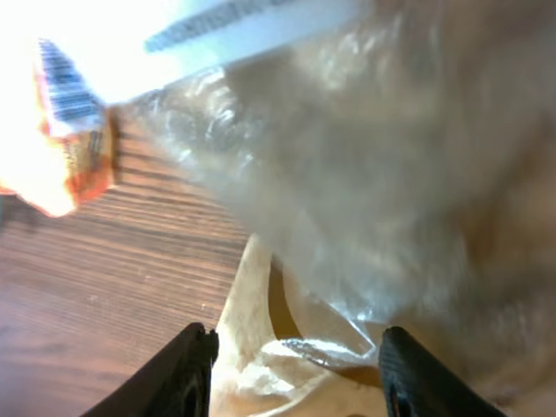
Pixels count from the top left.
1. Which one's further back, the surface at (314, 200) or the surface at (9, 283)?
the surface at (9, 283)
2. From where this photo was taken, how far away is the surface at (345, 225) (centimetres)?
10.9 cm
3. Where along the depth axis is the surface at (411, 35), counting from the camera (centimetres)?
8.0 cm
